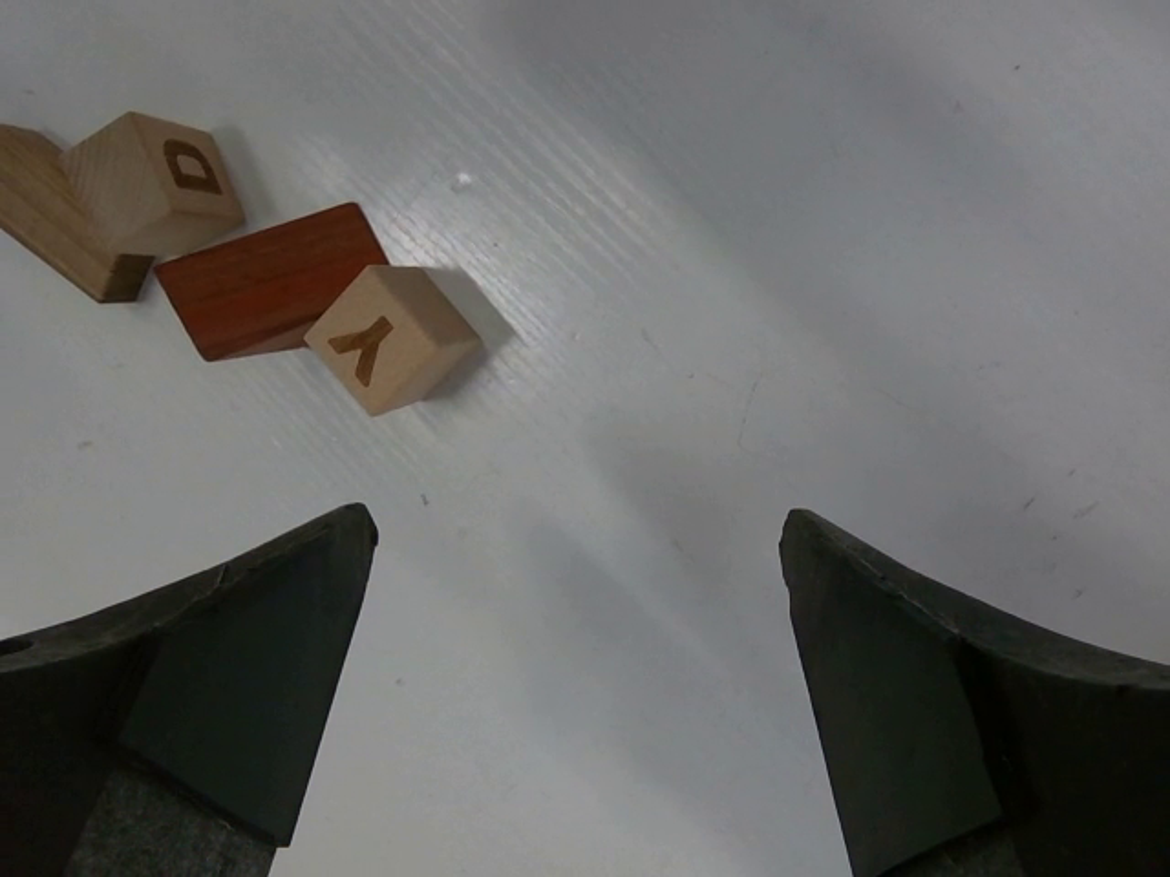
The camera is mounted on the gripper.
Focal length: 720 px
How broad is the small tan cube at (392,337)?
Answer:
Around 3.9 centimetres across.
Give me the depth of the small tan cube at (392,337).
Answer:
It's roughly 19.3 centimetres from the lens.
